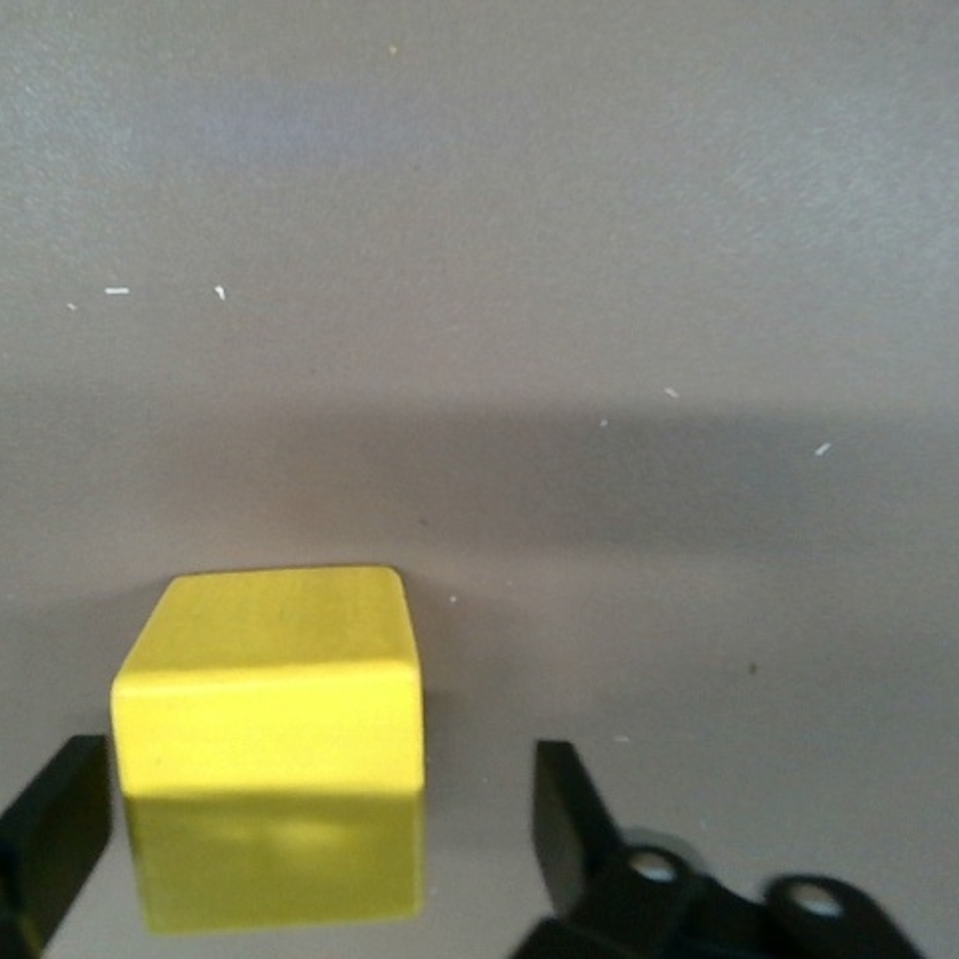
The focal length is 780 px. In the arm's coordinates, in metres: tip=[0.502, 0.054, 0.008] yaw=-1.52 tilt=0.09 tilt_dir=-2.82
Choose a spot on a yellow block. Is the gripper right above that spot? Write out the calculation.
Yellow block: at (266, 688)
Spot straight below the gripper: (329, 764)
Error right in the image ~ -0.008 m
Error up in the image ~ 0.035 m
Image right, in the arm's axes = (cos(yaw), sin(yaw)) = (cos(-1.52), sin(-1.52)) = (0.051, -0.999)
Image up, in the arm's axes = (-sin(yaw), cos(yaw)) = (0.999, 0.051)
Move = error right * image right + error up * image up = -0.008 * (0.051, -0.999) + 0.035 * (0.999, 0.051) = (0.035, 0.010) m
Target = tip + move = (0.502, 0.054) + (0.035, 0.010) = (0.537, 0.064) m
Distance to move = sqrt(0.035**2 + 0.010**2) = 0.036 m
Lined up (within 0.02 m)? 0.036 >= 0.02, so no
